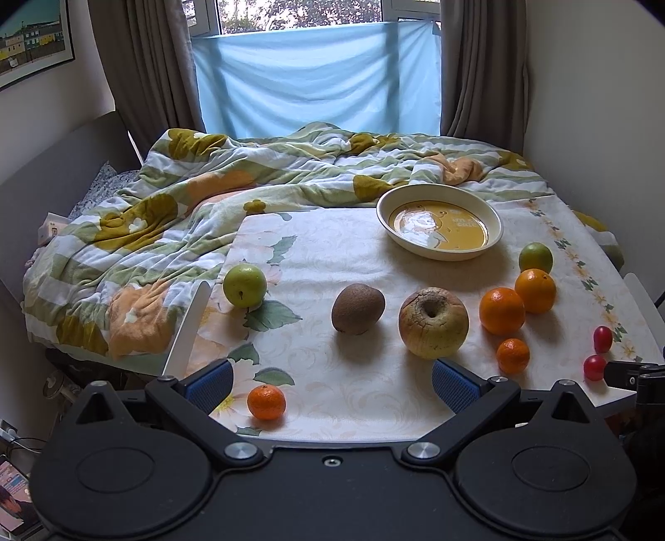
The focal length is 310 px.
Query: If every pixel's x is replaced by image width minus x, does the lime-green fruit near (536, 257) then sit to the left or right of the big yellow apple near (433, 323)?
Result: left
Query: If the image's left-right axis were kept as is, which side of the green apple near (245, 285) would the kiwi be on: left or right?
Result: right
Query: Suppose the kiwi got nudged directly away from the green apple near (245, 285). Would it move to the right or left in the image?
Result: right
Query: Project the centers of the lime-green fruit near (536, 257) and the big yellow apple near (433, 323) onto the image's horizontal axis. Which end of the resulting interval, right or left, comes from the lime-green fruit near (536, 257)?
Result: right
